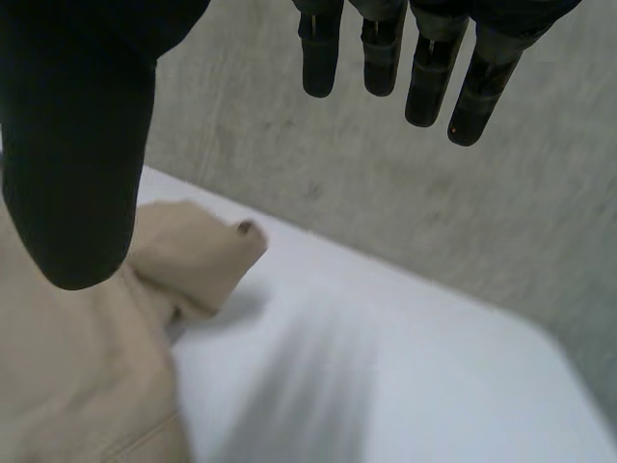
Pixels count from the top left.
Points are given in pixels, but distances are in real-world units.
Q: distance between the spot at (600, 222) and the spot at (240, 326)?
The real-world distance between the spot at (600, 222) and the spot at (240, 326) is approximately 21 inches.

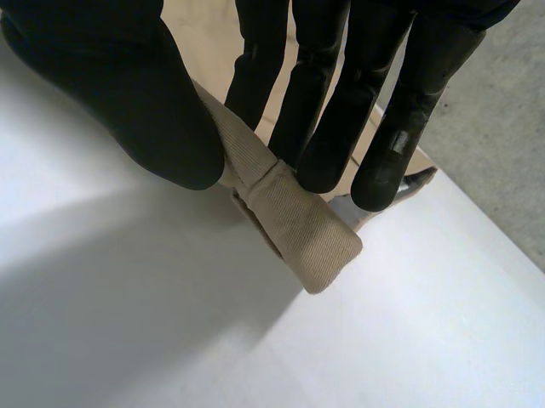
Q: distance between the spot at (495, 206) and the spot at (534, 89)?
The real-world distance between the spot at (495, 206) and the spot at (534, 89) is approximately 7 inches.

